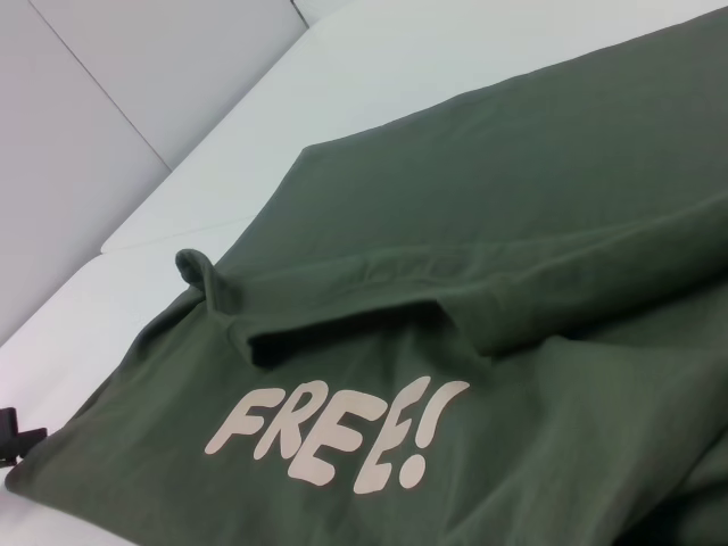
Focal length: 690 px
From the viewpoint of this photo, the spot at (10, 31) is 33.6 inches away.
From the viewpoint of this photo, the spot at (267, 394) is 15.3 inches away.
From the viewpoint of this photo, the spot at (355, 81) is 32.1 inches away.
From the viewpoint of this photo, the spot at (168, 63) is 40.1 inches away.
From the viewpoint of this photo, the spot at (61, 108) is 35.3 inches away.
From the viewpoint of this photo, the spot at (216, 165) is 35.1 inches away.
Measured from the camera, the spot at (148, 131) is 38.8 inches away.
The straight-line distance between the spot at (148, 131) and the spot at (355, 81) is 13.6 inches.
